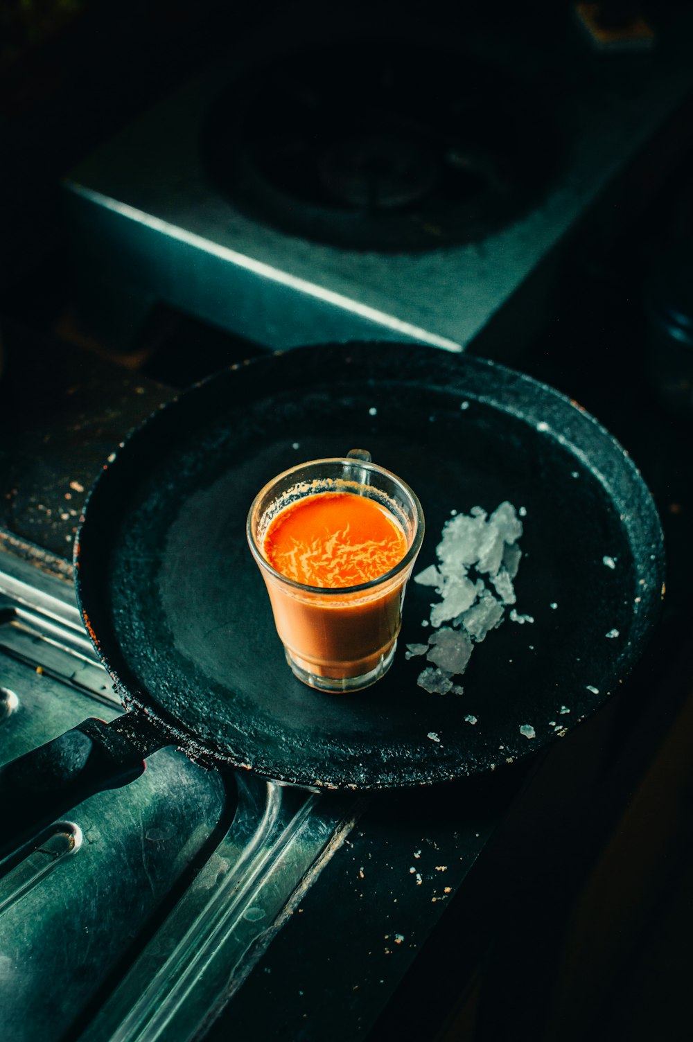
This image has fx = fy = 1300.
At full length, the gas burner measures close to 21.6 centimeters.
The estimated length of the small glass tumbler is 9.0 centimeters.
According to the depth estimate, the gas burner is 78.8 centimeters from the camera.
